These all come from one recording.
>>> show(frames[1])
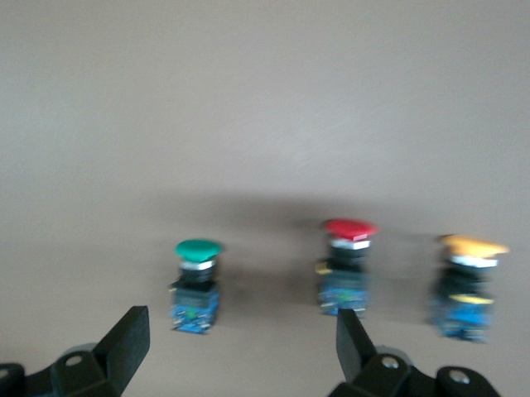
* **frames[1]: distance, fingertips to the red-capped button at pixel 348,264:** 131 millimetres
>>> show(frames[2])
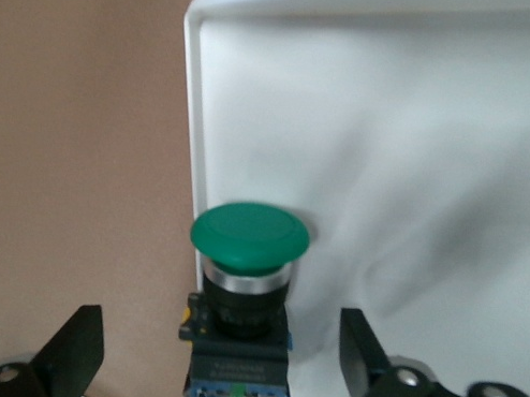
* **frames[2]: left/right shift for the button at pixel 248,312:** 9 millimetres to the right
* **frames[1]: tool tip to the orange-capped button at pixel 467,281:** 195 millimetres
